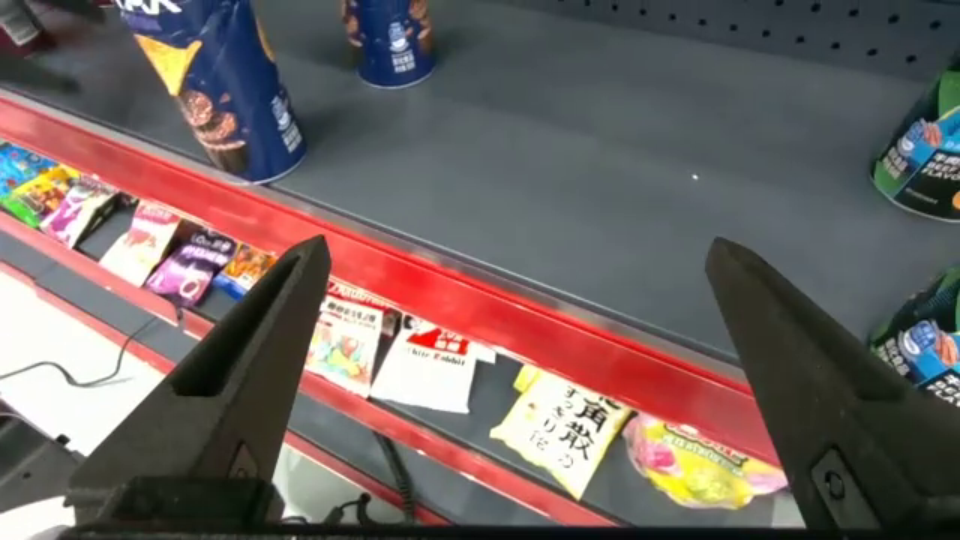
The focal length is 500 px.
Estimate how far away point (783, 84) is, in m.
0.383
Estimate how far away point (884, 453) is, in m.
0.067
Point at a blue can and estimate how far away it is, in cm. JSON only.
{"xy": [201, 39], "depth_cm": 24.9}
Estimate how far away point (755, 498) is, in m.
0.585
